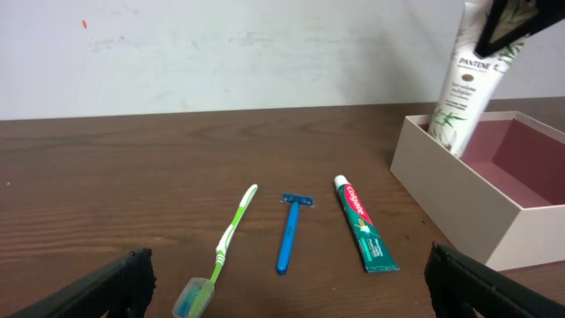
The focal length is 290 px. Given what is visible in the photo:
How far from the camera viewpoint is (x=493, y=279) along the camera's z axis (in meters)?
0.067

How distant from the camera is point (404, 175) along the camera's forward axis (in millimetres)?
390

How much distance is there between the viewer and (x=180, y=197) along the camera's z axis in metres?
0.372

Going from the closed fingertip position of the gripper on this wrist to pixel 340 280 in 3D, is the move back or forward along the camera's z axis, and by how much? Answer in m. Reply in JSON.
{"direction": "forward", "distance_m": 0.184}

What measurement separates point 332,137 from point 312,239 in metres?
0.249

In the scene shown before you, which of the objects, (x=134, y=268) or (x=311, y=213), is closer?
(x=134, y=268)

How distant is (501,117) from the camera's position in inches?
16.79

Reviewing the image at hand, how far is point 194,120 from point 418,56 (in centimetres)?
49.8

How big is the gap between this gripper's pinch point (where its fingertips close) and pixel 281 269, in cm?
19.6

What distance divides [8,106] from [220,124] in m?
0.386

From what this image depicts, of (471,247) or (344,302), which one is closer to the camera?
(344,302)

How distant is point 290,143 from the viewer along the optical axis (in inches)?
19.74

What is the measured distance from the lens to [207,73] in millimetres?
559

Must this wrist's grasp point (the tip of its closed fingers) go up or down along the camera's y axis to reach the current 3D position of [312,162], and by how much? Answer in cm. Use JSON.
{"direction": "up", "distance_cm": 2.8}

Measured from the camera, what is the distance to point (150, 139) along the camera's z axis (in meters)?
0.498

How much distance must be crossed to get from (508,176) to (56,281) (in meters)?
0.591

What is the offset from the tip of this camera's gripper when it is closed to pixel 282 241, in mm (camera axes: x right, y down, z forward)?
(-1, 57, 223)

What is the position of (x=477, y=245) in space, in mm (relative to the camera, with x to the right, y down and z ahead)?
(198, 88, 293)

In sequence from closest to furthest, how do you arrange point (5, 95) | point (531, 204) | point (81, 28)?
point (531, 204), point (81, 28), point (5, 95)

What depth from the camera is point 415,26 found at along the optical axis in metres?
0.588

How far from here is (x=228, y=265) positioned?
0.289m

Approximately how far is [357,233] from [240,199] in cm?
15.4

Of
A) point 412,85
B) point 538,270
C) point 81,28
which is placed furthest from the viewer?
point 412,85

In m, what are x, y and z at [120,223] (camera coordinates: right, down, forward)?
(-0.191, 0.075, 0.330)

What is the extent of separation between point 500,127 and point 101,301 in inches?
20.70

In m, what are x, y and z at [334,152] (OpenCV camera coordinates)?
(0.083, -0.012, 0.484)
